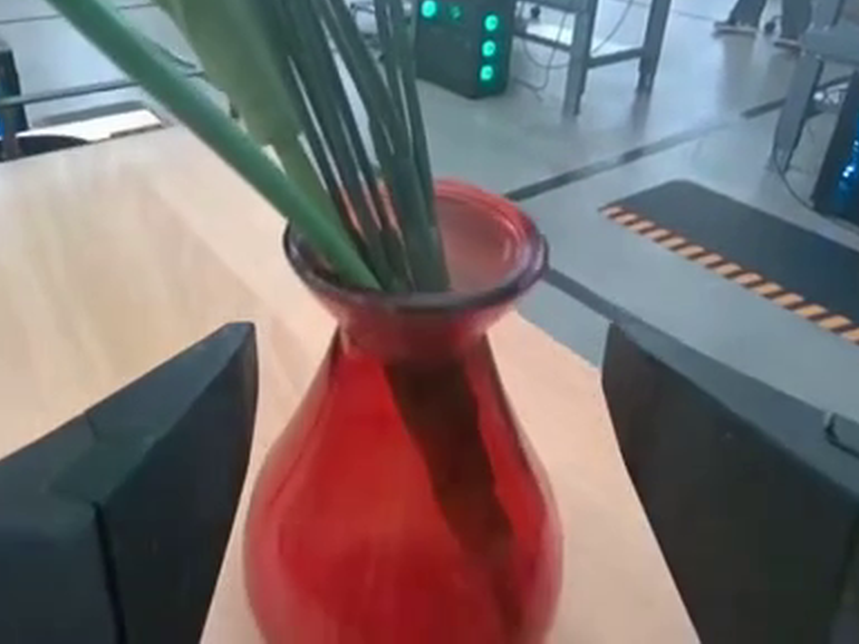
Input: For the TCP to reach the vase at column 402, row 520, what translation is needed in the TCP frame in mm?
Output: 6 left, then 26 down, then 4 back
